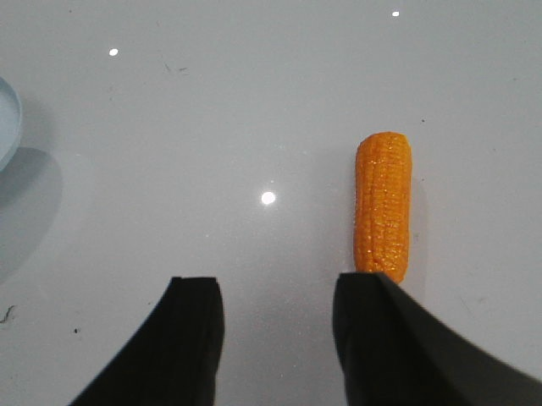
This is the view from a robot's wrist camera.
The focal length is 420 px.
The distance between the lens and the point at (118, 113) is 47.6 centimetres.
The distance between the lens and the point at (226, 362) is 30.8 centimetres.
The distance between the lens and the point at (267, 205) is 37.1 centimetres.
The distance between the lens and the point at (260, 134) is 41.7 centimetres.
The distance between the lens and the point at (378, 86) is 41.7 centimetres.
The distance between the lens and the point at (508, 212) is 32.4 centimetres.
